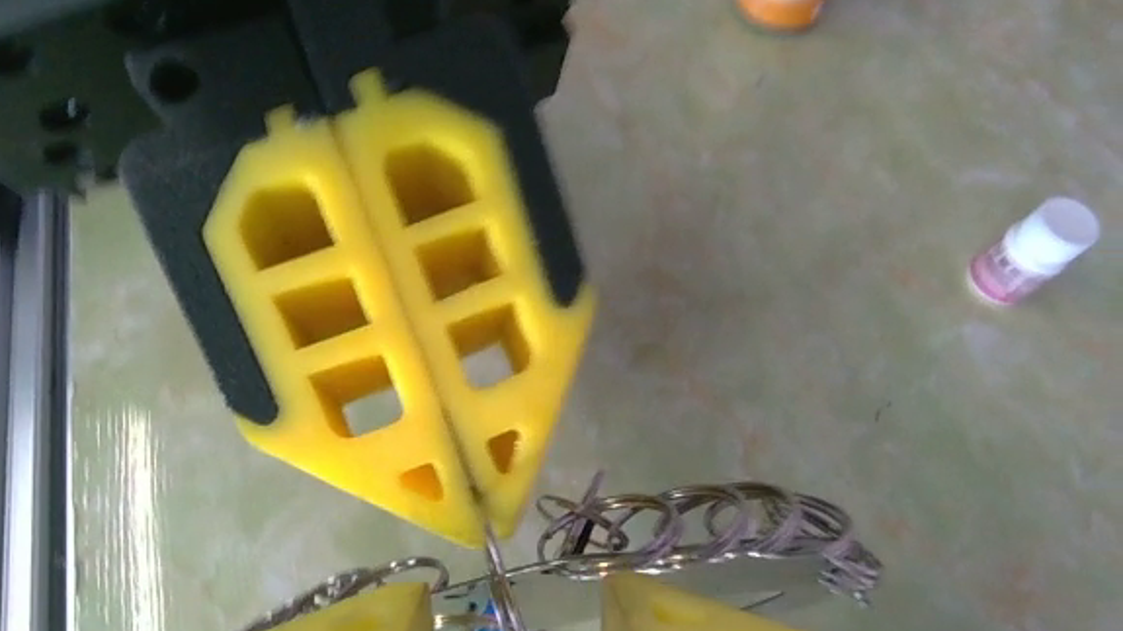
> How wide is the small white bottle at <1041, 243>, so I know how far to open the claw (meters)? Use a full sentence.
The span of the small white bottle at <1041, 243> from edge to edge is 0.027 m.
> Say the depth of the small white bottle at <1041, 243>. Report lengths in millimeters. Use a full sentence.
Along the camera's viewing axis, the small white bottle at <1041, 243> is 320 mm out.
